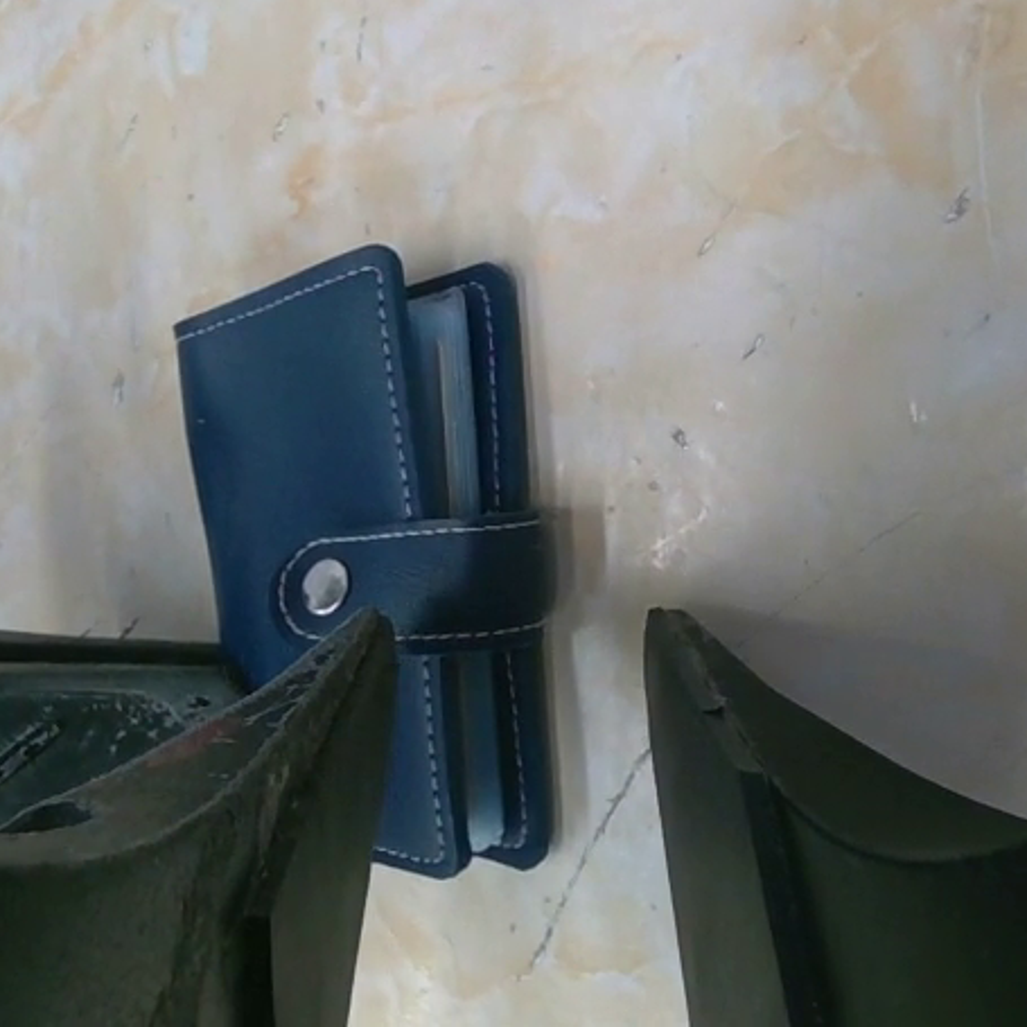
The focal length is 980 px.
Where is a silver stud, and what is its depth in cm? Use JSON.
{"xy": [328, 576], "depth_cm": 16.7}
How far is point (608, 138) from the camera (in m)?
0.157
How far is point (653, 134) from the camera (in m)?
0.152
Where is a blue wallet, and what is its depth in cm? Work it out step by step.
Location: (348, 373)
Endpoints: (337, 257), (419, 873)
Apparent size = √((419 − 337)² + (873 − 257)²) = 621 px
True size ≈ 10.4 cm
Depth = focal length × true size ÷ apparent size = 980 × 10.4 ÷ 621 = 16.4 cm
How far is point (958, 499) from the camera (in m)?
0.127
